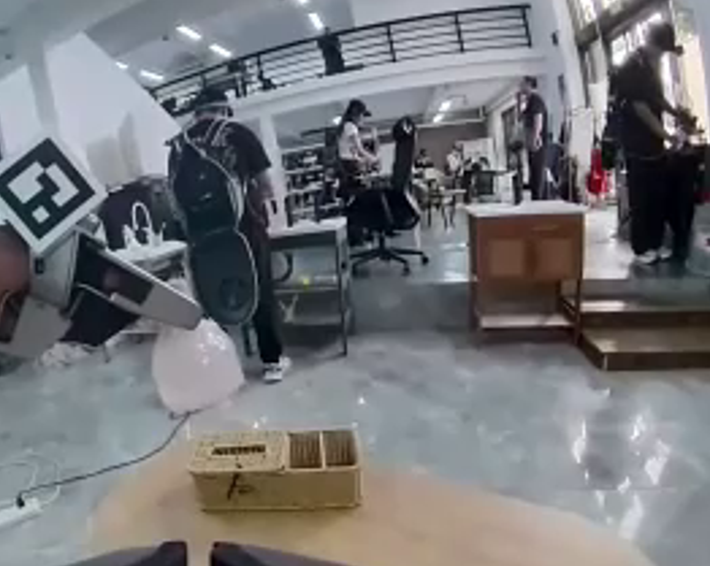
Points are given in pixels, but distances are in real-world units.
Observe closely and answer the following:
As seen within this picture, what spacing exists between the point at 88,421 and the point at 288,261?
64.71 inches

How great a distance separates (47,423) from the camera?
6.092ft

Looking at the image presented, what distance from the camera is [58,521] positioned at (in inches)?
44.59

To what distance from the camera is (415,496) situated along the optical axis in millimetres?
734

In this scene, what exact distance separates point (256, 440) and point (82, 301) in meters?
0.579

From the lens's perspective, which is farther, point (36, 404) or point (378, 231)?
point (378, 231)

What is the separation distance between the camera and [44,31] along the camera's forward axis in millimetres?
2607

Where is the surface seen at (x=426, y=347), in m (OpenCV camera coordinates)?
(0.457, 0.399, 2.673)

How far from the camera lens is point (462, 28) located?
8249mm

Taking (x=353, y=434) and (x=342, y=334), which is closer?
(x=353, y=434)

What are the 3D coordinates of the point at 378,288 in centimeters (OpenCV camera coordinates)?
(16.4, 3.7, 303.8)

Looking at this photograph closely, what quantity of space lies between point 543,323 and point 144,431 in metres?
2.419

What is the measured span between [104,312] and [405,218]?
319.6 centimetres

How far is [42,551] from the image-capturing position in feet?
3.192

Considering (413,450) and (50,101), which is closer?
(413,450)

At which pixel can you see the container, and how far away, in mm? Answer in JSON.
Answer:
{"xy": [199, 369], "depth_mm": 323}

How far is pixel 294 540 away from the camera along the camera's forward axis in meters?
0.628

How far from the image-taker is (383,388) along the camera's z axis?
7.151 feet
